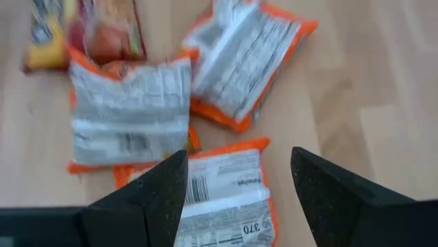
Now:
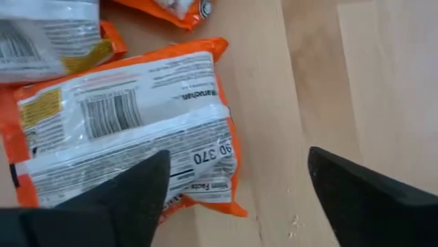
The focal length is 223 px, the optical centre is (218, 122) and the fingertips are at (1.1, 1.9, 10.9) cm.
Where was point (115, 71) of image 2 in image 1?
[194, 161]
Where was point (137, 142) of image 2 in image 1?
[204, 212]
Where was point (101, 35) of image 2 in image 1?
[188, 138]
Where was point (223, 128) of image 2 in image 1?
[265, 207]
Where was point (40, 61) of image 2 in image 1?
[149, 152]
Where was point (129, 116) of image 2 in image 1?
[200, 193]
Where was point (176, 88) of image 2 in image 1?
[234, 175]
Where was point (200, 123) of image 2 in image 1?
[249, 203]
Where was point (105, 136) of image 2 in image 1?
[183, 206]
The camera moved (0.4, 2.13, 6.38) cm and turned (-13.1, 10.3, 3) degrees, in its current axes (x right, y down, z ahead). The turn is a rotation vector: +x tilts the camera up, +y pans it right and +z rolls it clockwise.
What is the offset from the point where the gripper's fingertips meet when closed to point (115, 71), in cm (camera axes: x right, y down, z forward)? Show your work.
In image 1: (194, 161)
Lens distortion: small
With the camera's turn undone = (194, 161) rotated by (13.1, -10.3, -3) degrees = (153, 112)
Disparity in y = 112 − 71 = 41 px
Pixels from centre = 112 − 122 = -10 px
Depth = (focal length × move down − pixels from centre × move ahead) / disparity = (223 × 2.13 − (-10) × 6.38) / 41 = (474.99 − (-63.8)) / 41 = 538.79 / 41 = 13.1 cm
Right of the camera = (x − centre x) × depth / focal length = (115 − 218) × 13.1 / 223 = -6.1 cm
Down from the camera = (y − centre y) × depth / focal length = (71 − 122) × 13.1 / 223 = -3.0 cm
From the fingertips = (right, down, depth) − fingertips = (-6.1, -3.0, 13.1) − (1.1, 1.9, 10.9) = (-7.2, -4.9, 2.2) cm
Between the fingers? no
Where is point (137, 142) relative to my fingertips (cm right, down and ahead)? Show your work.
In image 1: (204, 212)
Lens distortion: small
With the camera's turn undone = (204, 212) rotated by (13.1, -10.3, -3) degrees = (168, 160)
Disparity in x = 168 − 137 = 31 px
Pixels from centre = 168 − 218 = -50 px
Depth = (focal length × move right − pixels from centre × move ahead) / disparity = (223 × 0.4 − (-50) × 6.38) / 31 = (89.2 − (-319)) / 31 = 408.2 / 31 = 13.2 cm
Right of the camera = (x − centre x) × depth / focal length = (137 − 218) × 13.2 / 223 = -4.8 cm
Down from the camera = (y − centre y) × depth / focal length = (142 − 122) × 13.2 / 223 = 1.2 cm
From the fingertips = (right, down, depth) − fingertips = (-4.8, 1.2, 13.2) − (1.1, 1.9, 10.9) = (-5.9, -0.7, 2.3) cm
Between the fingers? no
